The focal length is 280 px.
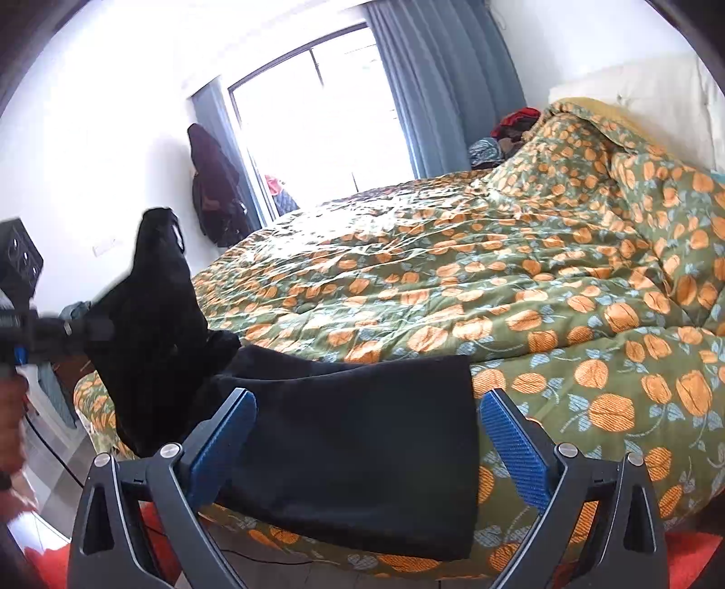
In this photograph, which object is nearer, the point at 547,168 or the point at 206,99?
the point at 547,168

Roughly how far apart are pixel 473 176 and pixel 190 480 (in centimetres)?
166.1

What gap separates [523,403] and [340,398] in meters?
0.155

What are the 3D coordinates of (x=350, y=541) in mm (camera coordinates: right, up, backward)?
(-10, -150, -138)

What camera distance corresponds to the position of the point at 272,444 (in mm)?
217

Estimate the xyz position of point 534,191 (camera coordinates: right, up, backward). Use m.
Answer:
(0.539, 0.386, -0.711)

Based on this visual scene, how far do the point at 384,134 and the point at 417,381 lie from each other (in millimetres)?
2721

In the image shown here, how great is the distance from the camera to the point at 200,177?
202.3 cm

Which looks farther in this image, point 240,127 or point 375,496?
point 240,127

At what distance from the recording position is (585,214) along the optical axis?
49.9cm

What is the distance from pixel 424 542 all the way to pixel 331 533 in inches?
2.47

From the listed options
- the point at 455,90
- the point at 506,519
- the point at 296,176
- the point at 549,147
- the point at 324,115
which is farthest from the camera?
the point at 296,176

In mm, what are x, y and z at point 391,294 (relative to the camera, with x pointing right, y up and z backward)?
(41, 29, -447)

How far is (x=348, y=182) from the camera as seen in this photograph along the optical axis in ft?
8.761

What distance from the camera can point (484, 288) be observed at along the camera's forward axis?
369 mm

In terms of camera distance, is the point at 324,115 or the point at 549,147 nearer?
the point at 549,147

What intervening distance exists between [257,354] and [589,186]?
2.925ft

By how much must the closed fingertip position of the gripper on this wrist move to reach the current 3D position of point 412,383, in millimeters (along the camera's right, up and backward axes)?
(37, -21, -93)

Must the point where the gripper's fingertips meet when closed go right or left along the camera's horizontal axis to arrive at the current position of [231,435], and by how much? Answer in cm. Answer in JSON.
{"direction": "left", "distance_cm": 4.9}

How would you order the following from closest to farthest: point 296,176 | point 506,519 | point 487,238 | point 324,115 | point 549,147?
point 506,519 → point 487,238 → point 549,147 → point 324,115 → point 296,176

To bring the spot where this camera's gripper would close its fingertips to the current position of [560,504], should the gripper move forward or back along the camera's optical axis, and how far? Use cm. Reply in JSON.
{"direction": "back", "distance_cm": 8.8}

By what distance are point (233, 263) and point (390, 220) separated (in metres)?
0.636

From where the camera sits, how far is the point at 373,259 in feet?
1.881

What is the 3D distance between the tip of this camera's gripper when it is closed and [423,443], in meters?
0.090

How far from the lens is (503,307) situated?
302mm

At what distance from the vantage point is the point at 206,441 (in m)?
0.071

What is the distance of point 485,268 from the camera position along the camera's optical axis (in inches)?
16.68
